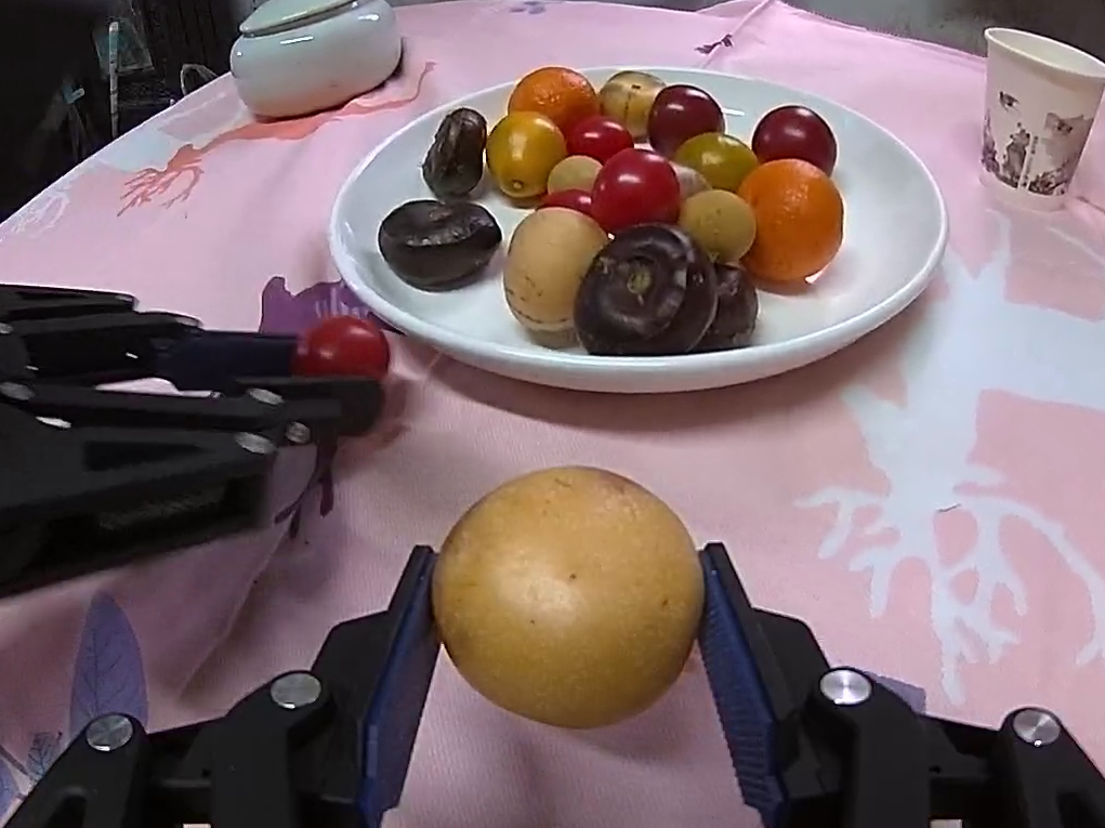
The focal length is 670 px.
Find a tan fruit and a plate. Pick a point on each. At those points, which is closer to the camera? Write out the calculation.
Tan fruit: pixel (569, 594), depth ≈ 9.5 cm
Plate: pixel (897, 207), depth ≈ 25.2 cm
Comparison: 9.5 < 25.2
Closer: tan fruit
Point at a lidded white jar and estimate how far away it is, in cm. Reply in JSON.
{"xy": [314, 49], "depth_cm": 40.6}
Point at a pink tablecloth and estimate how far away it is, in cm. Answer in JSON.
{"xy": [1014, 606], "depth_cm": 14.4}
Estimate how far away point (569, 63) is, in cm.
42.6
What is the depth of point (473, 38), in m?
0.488
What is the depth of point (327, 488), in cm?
19.6
